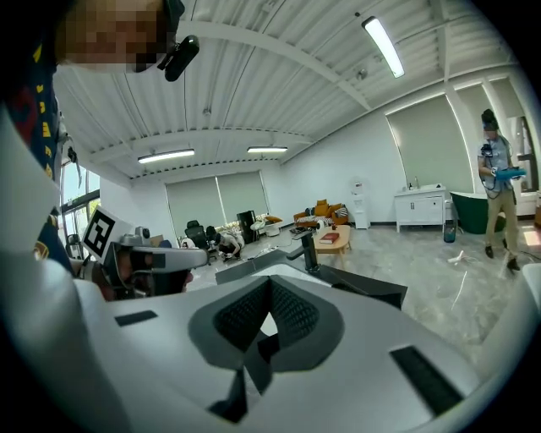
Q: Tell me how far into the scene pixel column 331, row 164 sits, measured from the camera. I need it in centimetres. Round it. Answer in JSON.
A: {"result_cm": 343}
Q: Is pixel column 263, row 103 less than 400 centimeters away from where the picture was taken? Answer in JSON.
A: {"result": true}
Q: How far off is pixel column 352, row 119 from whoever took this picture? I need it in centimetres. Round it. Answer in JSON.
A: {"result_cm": 236}
